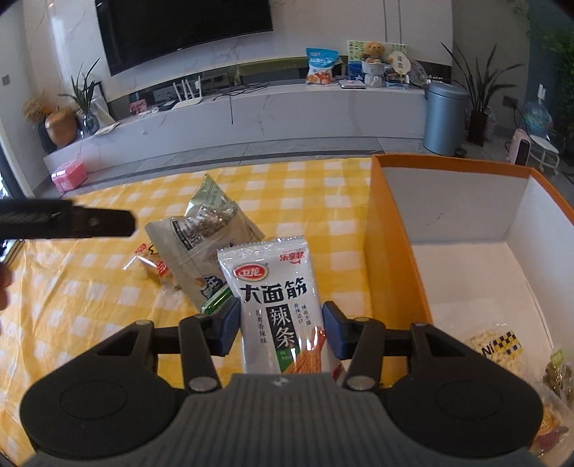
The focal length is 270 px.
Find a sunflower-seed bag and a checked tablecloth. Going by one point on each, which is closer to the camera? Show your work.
Sunflower-seed bag: at (201, 244), depth: about 24.4 cm
Checked tablecloth: at (89, 287), depth: about 29.7 cm
Compare the depths: 24.4 < 29.7
Answer: sunflower-seed bag
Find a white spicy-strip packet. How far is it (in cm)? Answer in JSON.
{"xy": [278, 305], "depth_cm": 13.2}
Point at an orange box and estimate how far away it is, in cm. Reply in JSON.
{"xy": [391, 251], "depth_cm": 17.5}
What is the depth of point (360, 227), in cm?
32.1
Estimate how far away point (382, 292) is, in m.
0.202
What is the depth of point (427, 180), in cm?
23.3
